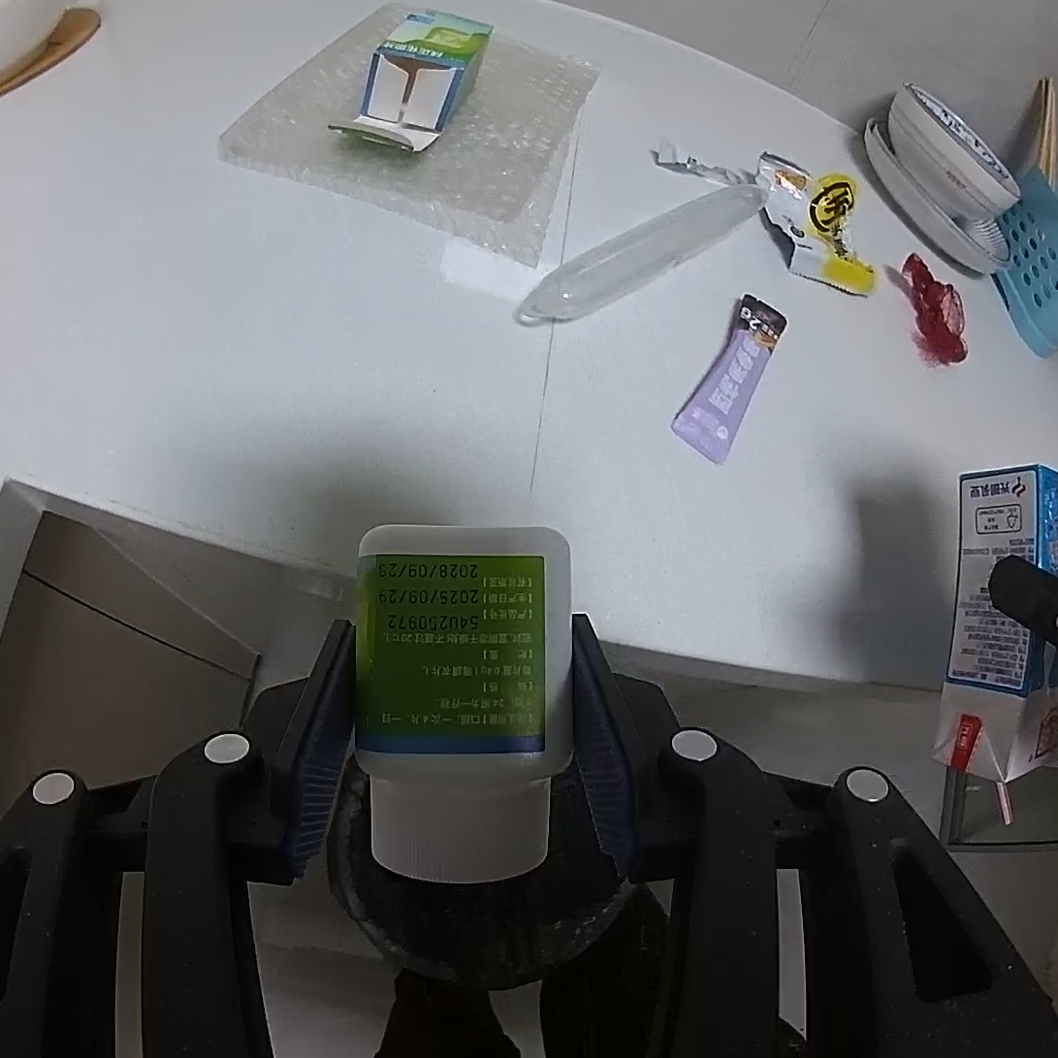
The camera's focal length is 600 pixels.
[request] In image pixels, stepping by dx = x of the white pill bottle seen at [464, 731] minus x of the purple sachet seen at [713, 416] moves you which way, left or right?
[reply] left
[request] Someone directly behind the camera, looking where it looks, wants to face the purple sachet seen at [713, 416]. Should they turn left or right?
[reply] right
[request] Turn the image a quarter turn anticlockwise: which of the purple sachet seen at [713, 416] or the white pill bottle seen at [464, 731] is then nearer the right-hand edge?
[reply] the white pill bottle
